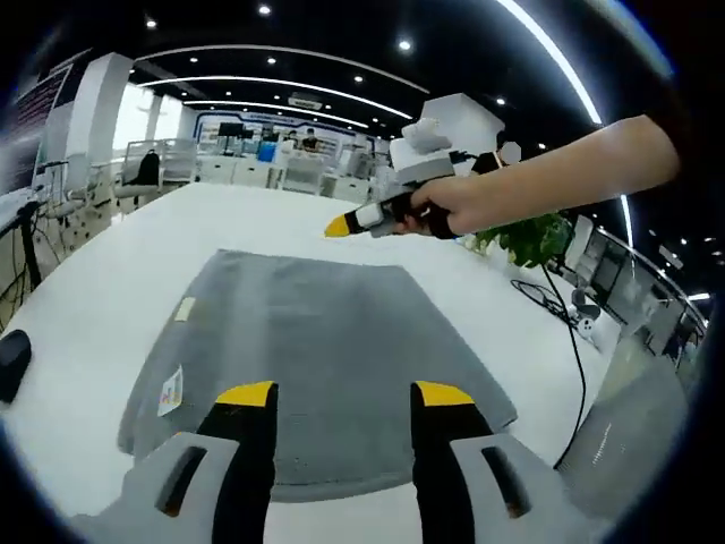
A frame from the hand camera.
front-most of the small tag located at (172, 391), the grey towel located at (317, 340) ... small tag
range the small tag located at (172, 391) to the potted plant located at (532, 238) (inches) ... 37
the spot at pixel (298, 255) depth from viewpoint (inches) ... 17
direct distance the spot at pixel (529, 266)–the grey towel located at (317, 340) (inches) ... 35
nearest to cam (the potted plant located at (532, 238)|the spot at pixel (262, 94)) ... potted plant located at (532, 238)
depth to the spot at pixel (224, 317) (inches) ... 9
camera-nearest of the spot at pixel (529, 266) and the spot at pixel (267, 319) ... spot at pixel (267, 319)
